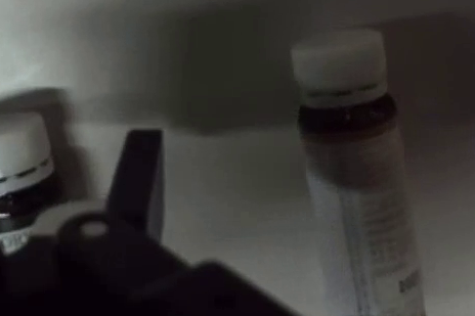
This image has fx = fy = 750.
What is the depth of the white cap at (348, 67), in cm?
17.3
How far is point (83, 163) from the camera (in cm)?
19.2
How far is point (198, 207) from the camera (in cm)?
19.6
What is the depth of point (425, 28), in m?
0.189
